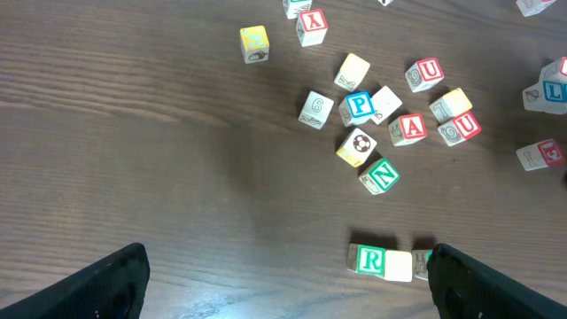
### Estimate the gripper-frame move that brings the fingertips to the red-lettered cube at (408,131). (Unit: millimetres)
right by 145mm, down by 47mm, forward by 248mm

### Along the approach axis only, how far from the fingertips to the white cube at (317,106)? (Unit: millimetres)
253mm

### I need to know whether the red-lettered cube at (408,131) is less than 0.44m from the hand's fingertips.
yes

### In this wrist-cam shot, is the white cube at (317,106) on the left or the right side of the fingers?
right

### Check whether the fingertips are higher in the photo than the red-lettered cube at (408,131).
no

